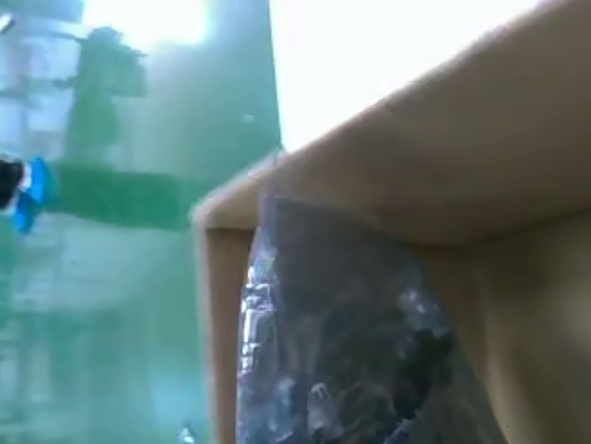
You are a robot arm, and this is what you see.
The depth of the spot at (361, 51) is 0.46 m.
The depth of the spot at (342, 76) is 0.47 m.
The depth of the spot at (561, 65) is 0.18 m.
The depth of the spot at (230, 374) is 0.27 m.
